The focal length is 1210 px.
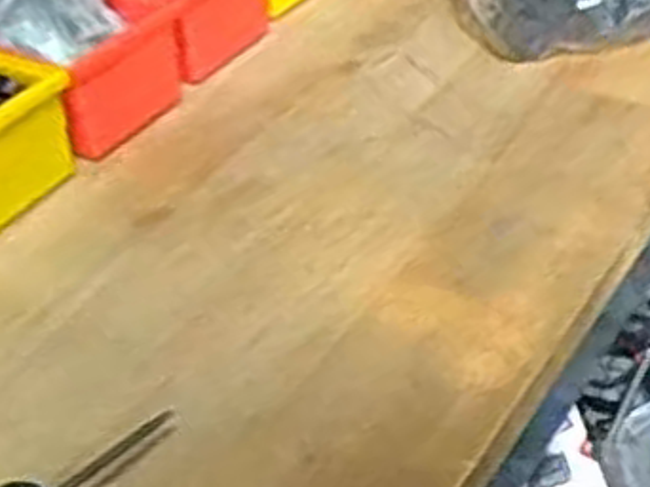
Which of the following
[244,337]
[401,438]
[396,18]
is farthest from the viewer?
[396,18]

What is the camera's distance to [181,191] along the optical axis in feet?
2.48

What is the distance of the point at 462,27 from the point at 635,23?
0.422ft

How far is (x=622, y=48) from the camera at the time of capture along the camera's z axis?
839 millimetres

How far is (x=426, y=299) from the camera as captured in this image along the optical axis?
2.137ft

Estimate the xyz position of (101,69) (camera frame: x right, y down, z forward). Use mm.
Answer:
(-135, -105, 768)

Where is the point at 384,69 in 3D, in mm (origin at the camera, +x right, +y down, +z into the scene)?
(43, -122, 863)

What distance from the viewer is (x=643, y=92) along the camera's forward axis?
0.80 m

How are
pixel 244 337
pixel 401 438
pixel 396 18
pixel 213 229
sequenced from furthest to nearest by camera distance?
pixel 396 18 → pixel 213 229 → pixel 244 337 → pixel 401 438

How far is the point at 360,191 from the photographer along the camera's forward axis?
0.74 m

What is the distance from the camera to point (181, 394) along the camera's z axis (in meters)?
0.61

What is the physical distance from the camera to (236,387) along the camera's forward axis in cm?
61.1

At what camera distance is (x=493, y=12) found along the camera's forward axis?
0.84 meters

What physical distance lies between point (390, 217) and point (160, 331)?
0.503 ft

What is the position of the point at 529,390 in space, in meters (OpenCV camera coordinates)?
(0.101, 0.073, 0.594)

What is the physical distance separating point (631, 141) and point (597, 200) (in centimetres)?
6.5

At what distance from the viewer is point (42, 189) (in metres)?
0.76

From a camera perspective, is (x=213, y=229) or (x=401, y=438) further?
(x=213, y=229)

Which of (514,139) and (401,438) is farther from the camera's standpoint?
(514,139)

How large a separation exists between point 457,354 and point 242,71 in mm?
324

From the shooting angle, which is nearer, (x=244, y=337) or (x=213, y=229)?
(x=244, y=337)

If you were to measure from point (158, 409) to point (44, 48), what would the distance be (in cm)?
28.5

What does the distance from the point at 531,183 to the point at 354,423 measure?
0.22 meters
